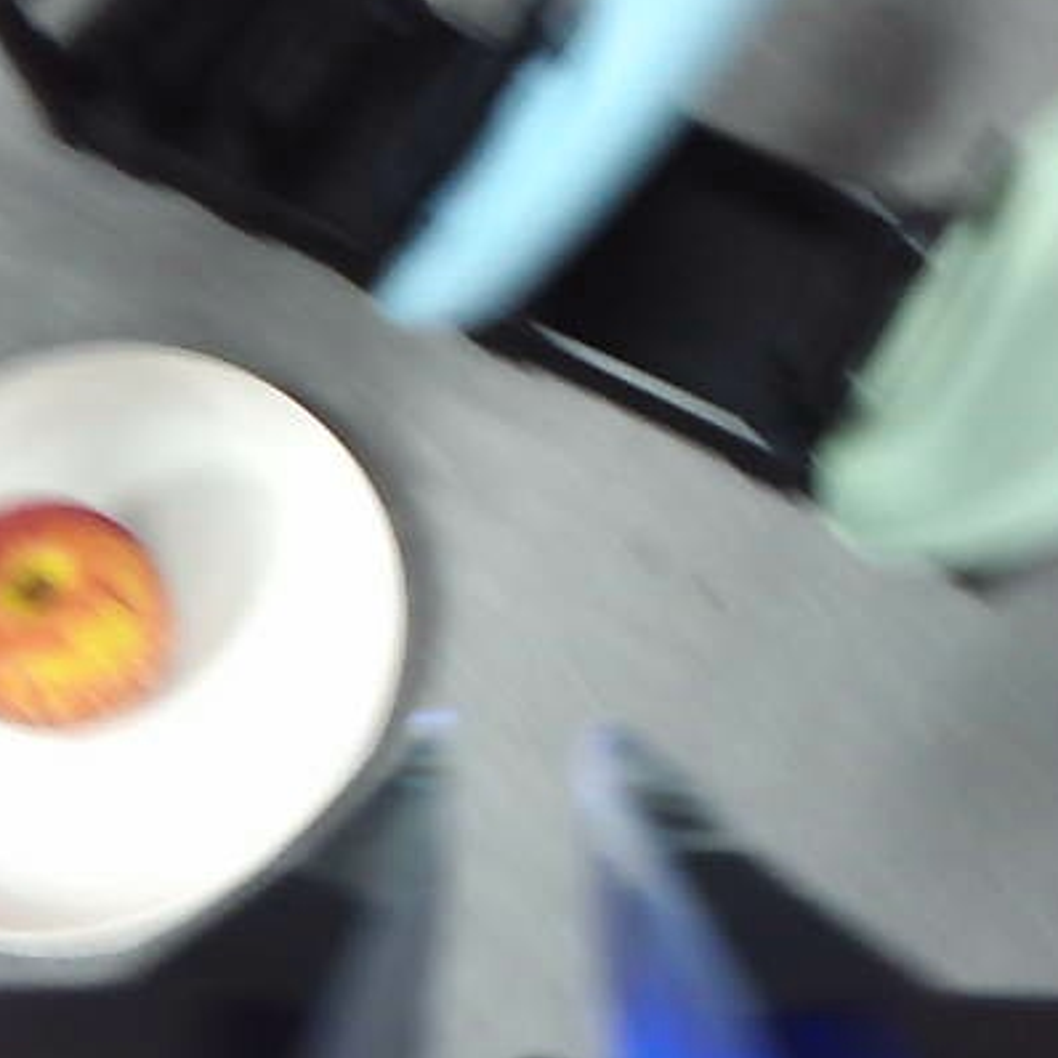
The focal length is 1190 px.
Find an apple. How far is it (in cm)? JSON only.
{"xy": [49, 604], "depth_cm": 34.9}
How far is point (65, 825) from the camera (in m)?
0.39
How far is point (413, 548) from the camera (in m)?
0.42
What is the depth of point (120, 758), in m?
0.39
